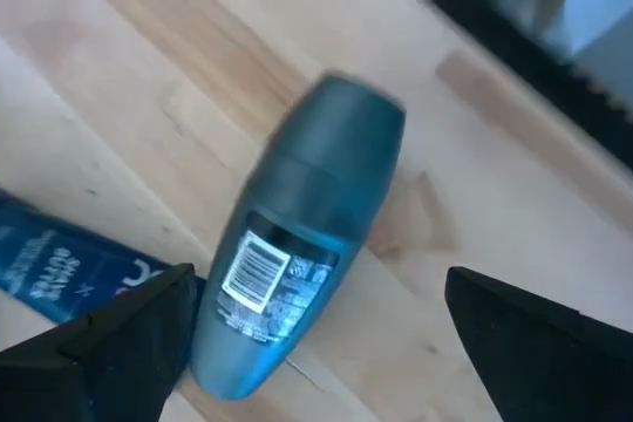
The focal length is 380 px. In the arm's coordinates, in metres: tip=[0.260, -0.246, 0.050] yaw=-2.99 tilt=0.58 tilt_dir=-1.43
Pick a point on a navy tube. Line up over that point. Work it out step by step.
Navy tube: at (21, 258)
Where the gripper would land: (311, 289)
Error right in the picture: about -0.107 m
Error up in the picture: about 0.009 m
Picture right, in the arm's axes = (cos(yaw), sin(yaw)) = (cos(-2.99), sin(-2.99)) = (-0.989, -0.151)
Picture up, in the arm's axes = (-sin(yaw), cos(yaw)) = (0.151, -0.989)
Move = error right * picture right + error up * picture up = -0.107 * (-0.989, -0.151) + 0.009 * (0.151, -0.989) = (0.107, 0.007) m
Target = tip + move = (0.260, -0.246) + (0.107, 0.007) = (0.367, -0.239) m
Distance to move = sqrt(0.107^2 + 0.007^2) = 0.107 m
Lined up before the move (within 0.02 m)? 0.107 >= 0.02, so no
